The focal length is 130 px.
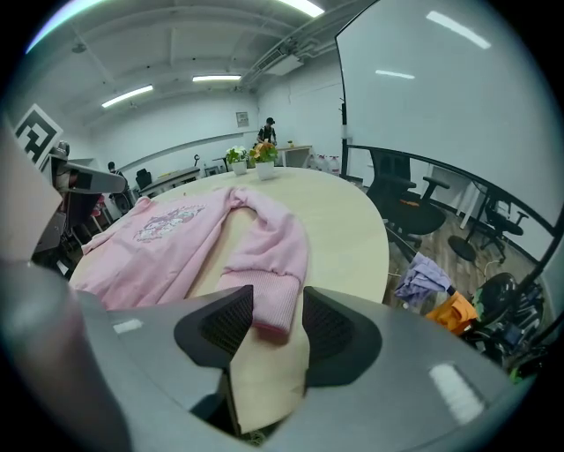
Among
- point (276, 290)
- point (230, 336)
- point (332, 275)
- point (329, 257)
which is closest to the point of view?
point (230, 336)

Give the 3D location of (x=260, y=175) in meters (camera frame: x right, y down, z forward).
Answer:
(-0.073, -0.177, 0.489)

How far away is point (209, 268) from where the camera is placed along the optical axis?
6.22 inches

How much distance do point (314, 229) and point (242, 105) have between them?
5.65 metres

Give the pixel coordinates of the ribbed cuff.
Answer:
[268, 304]

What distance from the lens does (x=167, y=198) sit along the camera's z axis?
0.51 m

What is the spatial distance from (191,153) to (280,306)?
5.07 meters

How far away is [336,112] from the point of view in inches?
87.43

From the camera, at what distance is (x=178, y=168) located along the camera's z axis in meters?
3.54

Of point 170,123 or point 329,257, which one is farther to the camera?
point 170,123

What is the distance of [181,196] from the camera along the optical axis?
47.4cm

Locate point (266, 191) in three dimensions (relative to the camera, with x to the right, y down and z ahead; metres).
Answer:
(-0.039, -0.092, 0.391)

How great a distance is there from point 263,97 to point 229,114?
132.0cm

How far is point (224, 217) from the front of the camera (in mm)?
244

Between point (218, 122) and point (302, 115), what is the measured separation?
9.192 ft

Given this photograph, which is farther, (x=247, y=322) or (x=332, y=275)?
(x=332, y=275)

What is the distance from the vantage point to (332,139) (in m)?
2.59

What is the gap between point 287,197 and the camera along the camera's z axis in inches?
13.07
